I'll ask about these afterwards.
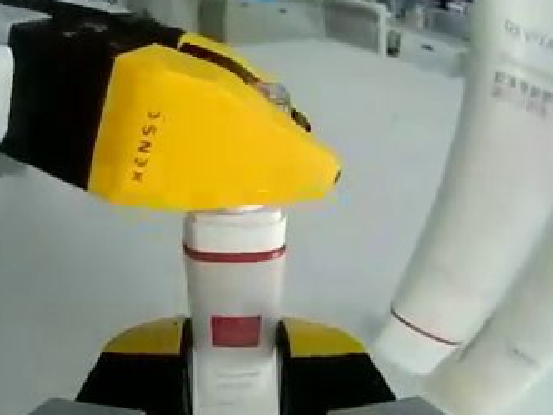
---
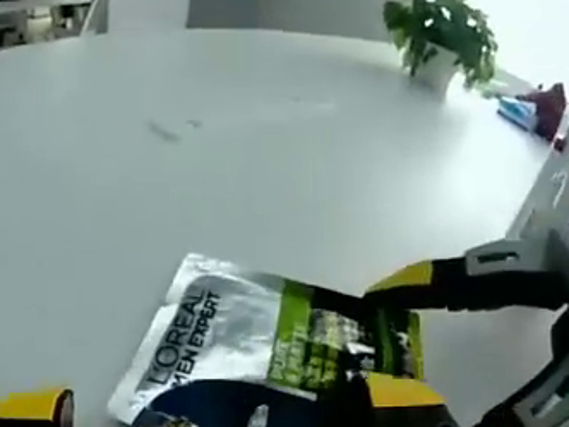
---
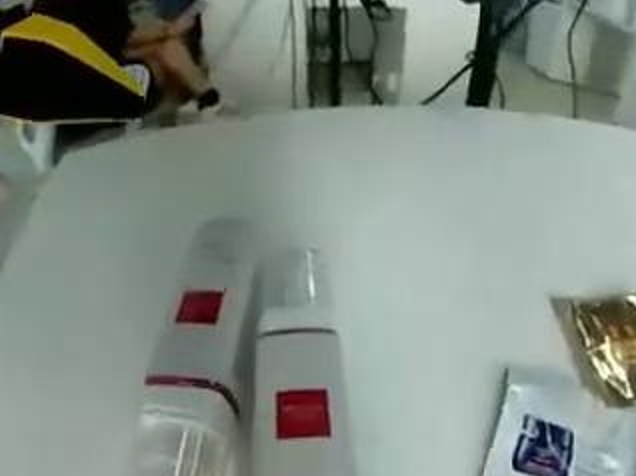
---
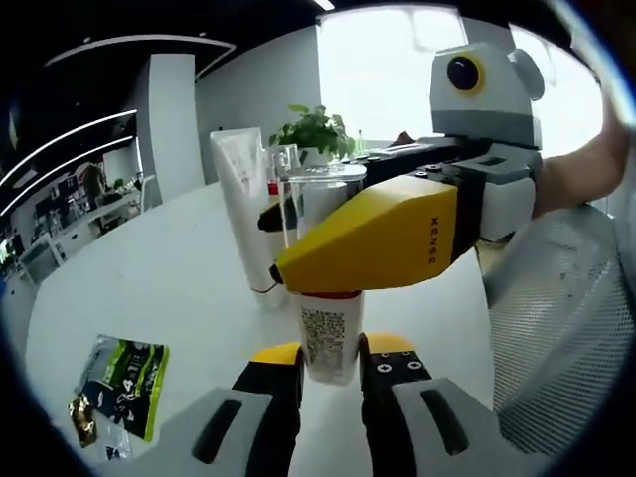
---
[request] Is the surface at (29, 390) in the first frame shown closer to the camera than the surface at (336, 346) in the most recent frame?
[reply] Nope.
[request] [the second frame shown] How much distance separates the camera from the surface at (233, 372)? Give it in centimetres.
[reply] Approximately 17 cm.
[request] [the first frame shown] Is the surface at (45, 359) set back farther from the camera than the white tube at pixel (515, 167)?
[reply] Yep.
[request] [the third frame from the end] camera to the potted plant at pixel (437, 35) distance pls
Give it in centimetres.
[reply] Approximately 85 cm.
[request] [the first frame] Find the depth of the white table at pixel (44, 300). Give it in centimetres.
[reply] Approximately 16 cm.
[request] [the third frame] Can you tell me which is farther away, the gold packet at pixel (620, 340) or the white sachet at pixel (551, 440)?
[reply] The gold packet.
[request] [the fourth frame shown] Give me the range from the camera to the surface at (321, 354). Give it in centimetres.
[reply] Approximately 9 cm.
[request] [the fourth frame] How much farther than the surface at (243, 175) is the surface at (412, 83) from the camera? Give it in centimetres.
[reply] Approximately 148 cm.
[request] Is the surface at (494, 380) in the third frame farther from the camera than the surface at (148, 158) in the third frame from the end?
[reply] Nope.
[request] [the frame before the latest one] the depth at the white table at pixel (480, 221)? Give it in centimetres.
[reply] Approximately 23 cm.
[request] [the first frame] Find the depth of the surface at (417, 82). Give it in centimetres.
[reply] Approximately 72 cm.
